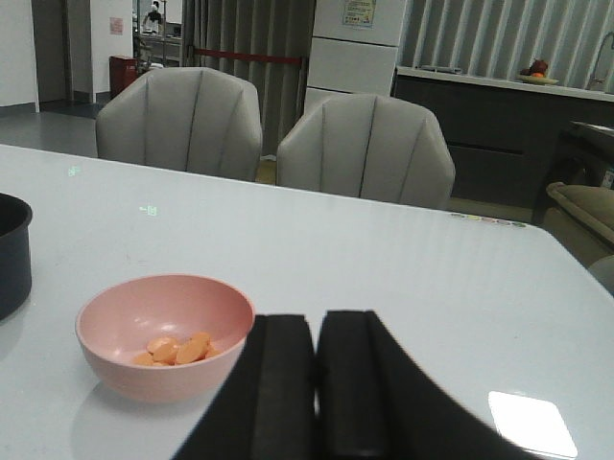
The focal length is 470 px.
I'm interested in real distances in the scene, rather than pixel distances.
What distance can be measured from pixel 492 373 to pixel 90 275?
0.43 meters

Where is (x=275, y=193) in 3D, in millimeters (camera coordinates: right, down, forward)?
(-55, -48, 892)

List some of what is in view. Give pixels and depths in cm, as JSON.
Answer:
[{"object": "pink bowl", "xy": [163, 331], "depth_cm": 42.1}, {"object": "ham", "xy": [177, 349], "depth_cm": 39.7}]

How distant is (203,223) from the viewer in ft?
2.33

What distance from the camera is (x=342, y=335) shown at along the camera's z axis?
10.6 cm

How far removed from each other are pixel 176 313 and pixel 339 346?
1.159ft

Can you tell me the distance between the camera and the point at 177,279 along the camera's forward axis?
0.43 m

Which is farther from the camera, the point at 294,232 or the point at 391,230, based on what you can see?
the point at 391,230

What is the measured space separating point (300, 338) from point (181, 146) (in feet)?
4.55

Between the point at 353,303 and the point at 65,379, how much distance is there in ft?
0.97

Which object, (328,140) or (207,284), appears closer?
(207,284)

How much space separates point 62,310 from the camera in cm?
46.0

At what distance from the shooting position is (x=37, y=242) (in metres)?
0.58

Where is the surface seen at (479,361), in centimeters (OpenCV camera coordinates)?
(16.9, 13.9, 46.2)

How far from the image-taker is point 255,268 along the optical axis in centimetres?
59.2

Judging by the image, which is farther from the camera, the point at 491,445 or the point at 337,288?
the point at 337,288

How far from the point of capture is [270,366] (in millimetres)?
95

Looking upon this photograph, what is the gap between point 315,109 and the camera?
4.298ft
